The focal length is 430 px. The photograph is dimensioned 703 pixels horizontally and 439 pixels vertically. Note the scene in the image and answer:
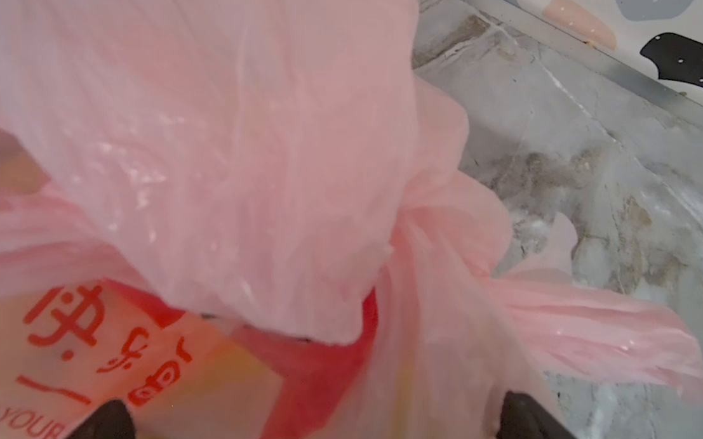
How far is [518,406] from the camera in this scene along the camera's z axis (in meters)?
0.092

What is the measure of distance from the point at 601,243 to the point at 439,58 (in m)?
0.133

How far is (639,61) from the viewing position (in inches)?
11.87

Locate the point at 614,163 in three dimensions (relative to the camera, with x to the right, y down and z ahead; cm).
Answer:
(15.4, -3.2, 26.5)

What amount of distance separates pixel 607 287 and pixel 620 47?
157 millimetres

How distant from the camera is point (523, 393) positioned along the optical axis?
9.6 cm

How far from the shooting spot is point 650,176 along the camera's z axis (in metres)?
0.270

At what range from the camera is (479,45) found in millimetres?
256

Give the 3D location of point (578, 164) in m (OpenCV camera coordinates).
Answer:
(0.131, -0.031, 0.258)

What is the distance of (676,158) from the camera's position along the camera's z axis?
0.277 m

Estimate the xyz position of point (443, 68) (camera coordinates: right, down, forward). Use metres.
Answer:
(0.052, -0.082, 0.247)

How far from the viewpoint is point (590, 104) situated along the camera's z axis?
269 mm

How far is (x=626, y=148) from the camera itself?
0.269 m

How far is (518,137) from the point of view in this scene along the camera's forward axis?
25.1 cm

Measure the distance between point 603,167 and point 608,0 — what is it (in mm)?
99
